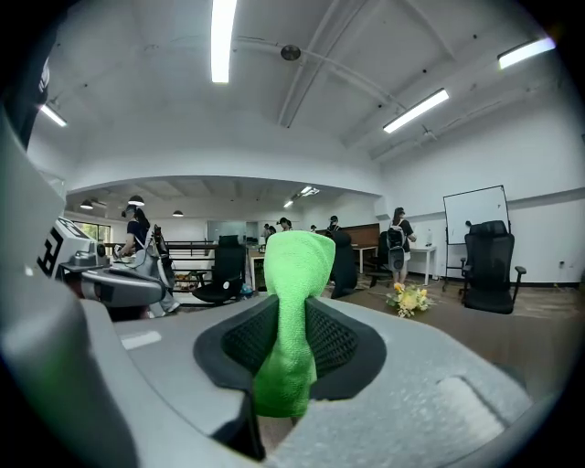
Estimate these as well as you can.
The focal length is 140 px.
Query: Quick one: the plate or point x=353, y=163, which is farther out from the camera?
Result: I can't spot any plate.
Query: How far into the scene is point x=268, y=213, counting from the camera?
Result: Depth: 5.49 m.
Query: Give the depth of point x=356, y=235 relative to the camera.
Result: It's roughly 4.51 m from the lens.
